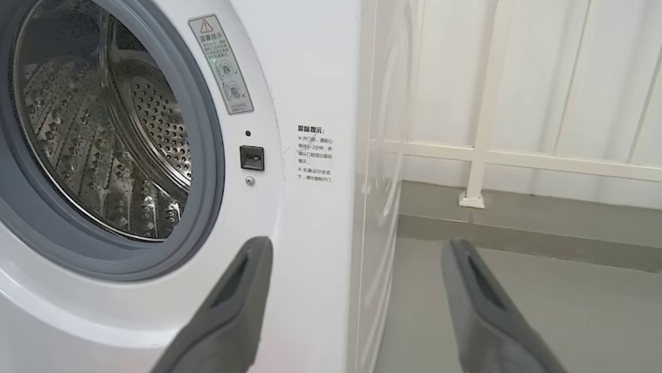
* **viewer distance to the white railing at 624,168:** 107.9 cm
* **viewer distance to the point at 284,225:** 37.8 cm
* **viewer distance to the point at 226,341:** 7.7 cm
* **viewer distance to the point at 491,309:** 7.9 cm
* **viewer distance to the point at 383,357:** 75.5 cm
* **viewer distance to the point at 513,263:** 108.4 cm
